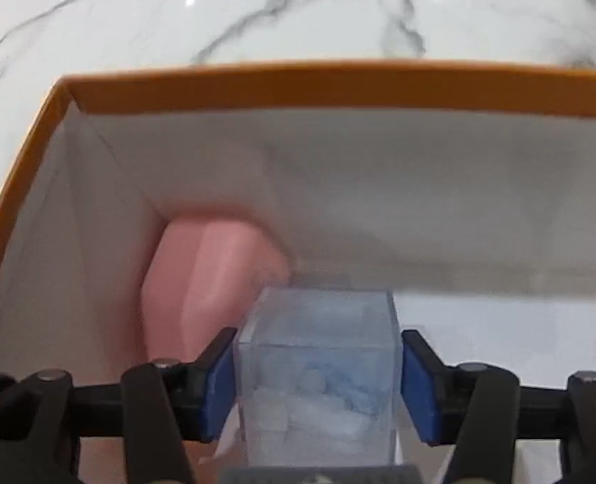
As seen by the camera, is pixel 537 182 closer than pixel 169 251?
Yes

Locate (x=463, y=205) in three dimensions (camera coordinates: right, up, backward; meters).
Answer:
(0.053, 0.011, -0.162)

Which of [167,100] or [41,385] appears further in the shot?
[167,100]

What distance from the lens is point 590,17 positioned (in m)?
0.27

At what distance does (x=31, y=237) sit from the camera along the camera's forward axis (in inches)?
5.20

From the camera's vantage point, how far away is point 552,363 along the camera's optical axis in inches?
7.40

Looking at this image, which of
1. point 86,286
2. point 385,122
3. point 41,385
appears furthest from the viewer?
point 86,286

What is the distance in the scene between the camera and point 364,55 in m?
0.28

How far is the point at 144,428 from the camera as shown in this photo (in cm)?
7.6

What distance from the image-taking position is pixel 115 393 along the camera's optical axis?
3.66 inches

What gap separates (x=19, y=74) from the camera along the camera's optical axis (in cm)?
34.4

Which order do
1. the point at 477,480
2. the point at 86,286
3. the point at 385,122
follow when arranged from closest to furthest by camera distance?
the point at 477,480 → the point at 385,122 → the point at 86,286

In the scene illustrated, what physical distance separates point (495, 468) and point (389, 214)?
0.384 feet

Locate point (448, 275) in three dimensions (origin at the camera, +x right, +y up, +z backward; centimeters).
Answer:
(6.1, -1.4, -20.7)

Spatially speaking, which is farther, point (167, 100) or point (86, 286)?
point (86, 286)

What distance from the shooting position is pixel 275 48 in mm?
296

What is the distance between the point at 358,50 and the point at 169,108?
173 mm

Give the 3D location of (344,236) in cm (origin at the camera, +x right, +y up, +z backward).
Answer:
(1.7, 0.2, -19.1)

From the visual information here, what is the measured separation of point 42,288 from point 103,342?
0.04 metres

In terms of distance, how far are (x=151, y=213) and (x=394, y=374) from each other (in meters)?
0.11

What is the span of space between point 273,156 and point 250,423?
76 mm

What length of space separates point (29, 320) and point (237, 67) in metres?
0.09

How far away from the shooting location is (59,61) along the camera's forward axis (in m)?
0.34
